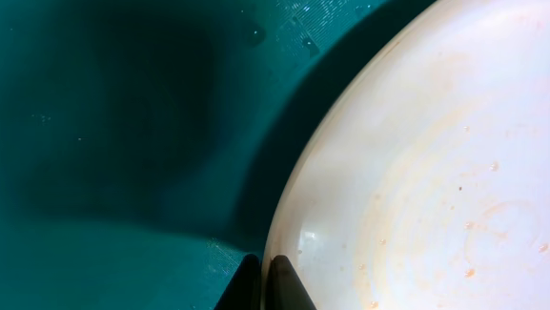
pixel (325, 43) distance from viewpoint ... 3 inches
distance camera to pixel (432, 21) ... 3 inches
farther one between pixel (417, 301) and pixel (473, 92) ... Pixel (417, 301)
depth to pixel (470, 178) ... 4 inches
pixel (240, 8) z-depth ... 3 inches
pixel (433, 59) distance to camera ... 4 inches
